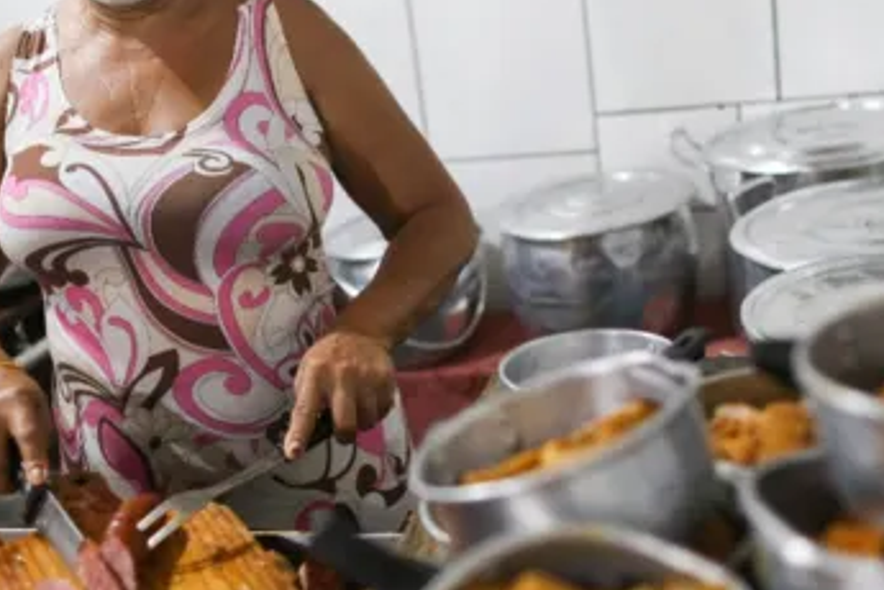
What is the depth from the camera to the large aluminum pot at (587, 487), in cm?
61.1
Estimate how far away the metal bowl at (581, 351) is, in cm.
155.3
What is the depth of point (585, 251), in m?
2.125
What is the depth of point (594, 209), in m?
2.182
